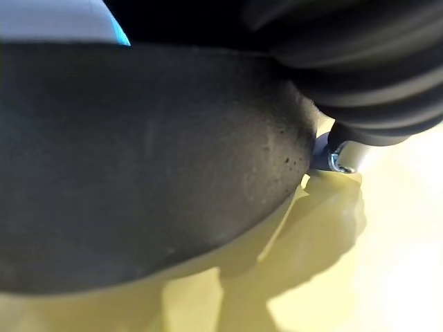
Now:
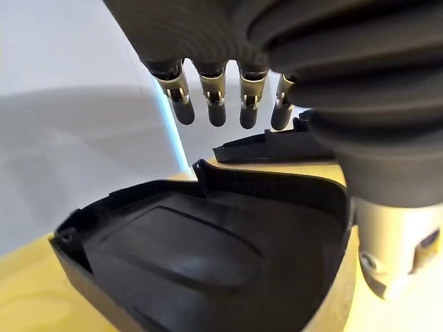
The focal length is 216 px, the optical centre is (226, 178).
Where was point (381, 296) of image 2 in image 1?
[328, 167]
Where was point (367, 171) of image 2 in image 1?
on the gripper
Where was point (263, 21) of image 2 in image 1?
on the gripper
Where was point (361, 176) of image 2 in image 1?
on the gripper
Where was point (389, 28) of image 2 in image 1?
on the gripper
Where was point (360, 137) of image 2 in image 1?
on the gripper
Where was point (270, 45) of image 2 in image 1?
on the gripper
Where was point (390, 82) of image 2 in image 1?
on the gripper
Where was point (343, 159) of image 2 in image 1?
on the gripper
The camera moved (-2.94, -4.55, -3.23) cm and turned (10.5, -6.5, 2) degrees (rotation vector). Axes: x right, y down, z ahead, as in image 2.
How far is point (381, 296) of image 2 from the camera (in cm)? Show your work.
In image 1: (328, 167)
Lens distortion: small
Corrected for the turn = (328, 167) rotated by (-10.5, 6.5, -2) degrees = (361, 203)
Disparity in y = 203 - 296 = -93 px
Pixels from centre = 203 - 178 = 25 px
Depth = (focal length * move down - pixels from centre * move ahead) / disparity = (216 * (-4.55) - 25 * (-3.23)) / (-93) = (-982.8 - (-80.75)) / (-93) = -902.05 / (-93) = 9.7 cm
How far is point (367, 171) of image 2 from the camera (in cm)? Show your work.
In image 1: it moves with the camera, so can't triangulate
Depth: about 6.7 cm
